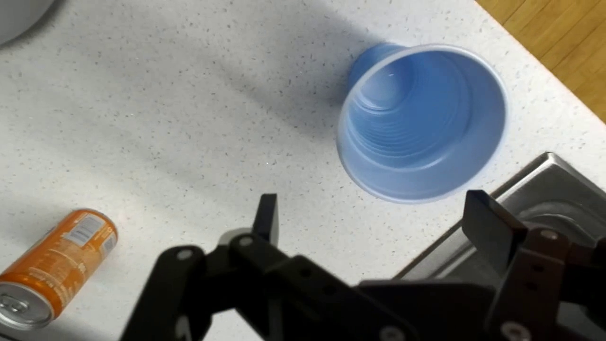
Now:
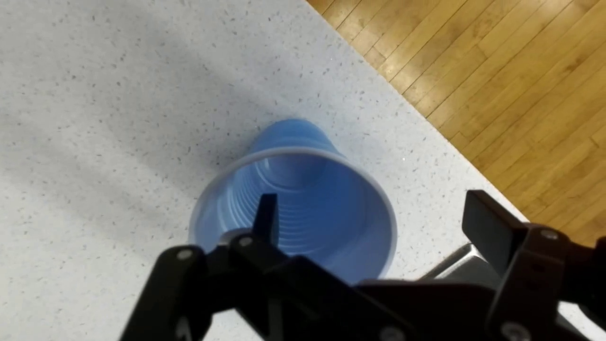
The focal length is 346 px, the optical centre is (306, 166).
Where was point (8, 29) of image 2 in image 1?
out of view
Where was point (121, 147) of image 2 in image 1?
[232, 84]
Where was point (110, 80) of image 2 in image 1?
[221, 23]
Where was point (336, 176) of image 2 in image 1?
[426, 93]
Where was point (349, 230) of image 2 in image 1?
[452, 131]
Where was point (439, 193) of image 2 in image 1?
[519, 105]
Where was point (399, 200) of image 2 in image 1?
hidden
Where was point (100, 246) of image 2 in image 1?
[216, 174]
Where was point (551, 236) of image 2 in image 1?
on the gripper
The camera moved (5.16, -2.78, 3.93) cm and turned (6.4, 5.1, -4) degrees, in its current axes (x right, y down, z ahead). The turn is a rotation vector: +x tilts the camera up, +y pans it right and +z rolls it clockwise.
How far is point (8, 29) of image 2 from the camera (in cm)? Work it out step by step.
Match in image 1: out of view, so can't triangulate
Estimated depth ≈ 22.9 cm
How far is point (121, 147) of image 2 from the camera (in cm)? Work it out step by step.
Match in image 1: (232, 84)
Lens distortion: small
With the camera's turn undone = (232, 84) rotated by (-6.4, -5.1, 4) degrees = (206, 117)
Disparity in x = 206 − 121 = 85 px
Pixels from centre = 206 − 306 = -100 px
Depth = (focal length × move right − pixels from centre × move ahead) ÷ disparity = (346 × 5.16 − (-100) × 3.93) ÷ 85 = (1785.36 − (-393)) ÷ 85 = 2178.36 ÷ 85 = 25.6 cm
